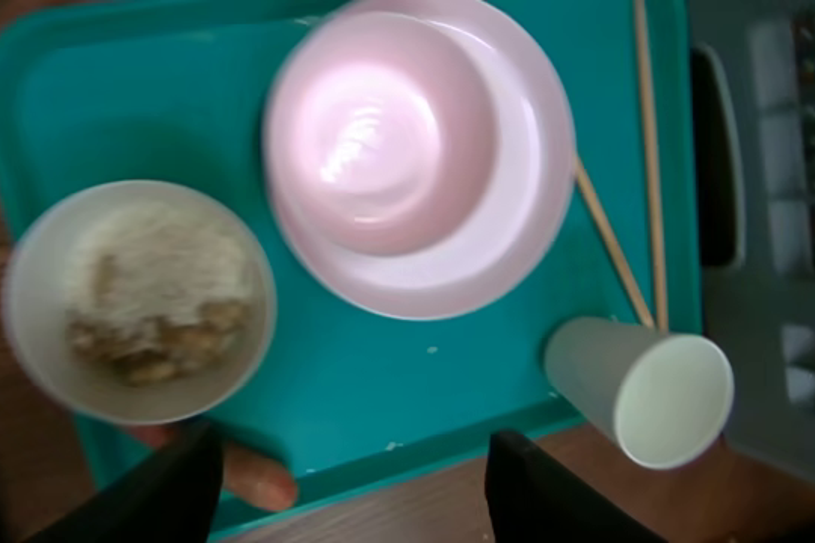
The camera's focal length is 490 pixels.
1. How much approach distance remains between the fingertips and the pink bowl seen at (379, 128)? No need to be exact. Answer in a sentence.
Counting only the direction the gripper points, the pink bowl seen at (379, 128) is ahead of the jaw tips by 9 in.
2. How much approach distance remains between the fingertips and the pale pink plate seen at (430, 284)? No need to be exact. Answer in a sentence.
Counting only the direction the gripper points, the pale pink plate seen at (430, 284) is ahead of the jaw tips by 8 in.
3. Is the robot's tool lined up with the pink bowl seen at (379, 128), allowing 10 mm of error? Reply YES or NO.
NO
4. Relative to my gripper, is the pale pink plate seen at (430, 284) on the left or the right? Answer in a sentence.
To bring the tool in line with the pale pink plate seen at (430, 284), nudge it right.
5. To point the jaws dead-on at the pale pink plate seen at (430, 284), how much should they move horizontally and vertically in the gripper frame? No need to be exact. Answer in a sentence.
The alignment correction needed for the pale pink plate seen at (430, 284) in the end effector's frame is 2 in to the right and 3 in down.
